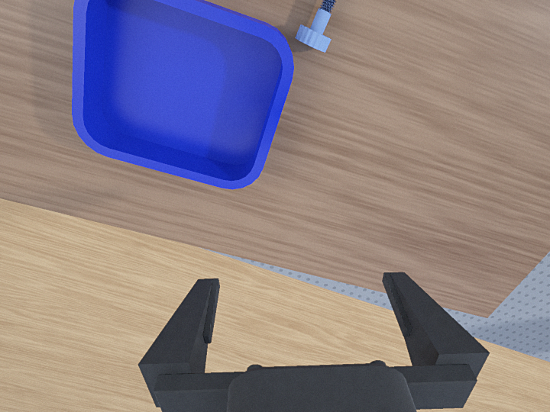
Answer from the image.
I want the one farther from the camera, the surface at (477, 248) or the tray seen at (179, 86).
The surface at (477, 248)
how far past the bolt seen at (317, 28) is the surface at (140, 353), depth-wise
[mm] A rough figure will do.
About 1345 millimeters
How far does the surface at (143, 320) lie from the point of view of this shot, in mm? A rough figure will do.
About 1423 millimeters
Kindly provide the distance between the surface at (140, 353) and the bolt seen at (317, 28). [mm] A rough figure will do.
About 1668 millimeters
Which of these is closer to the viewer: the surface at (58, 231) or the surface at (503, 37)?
The surface at (503, 37)
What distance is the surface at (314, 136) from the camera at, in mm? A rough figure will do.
About 236 millimeters
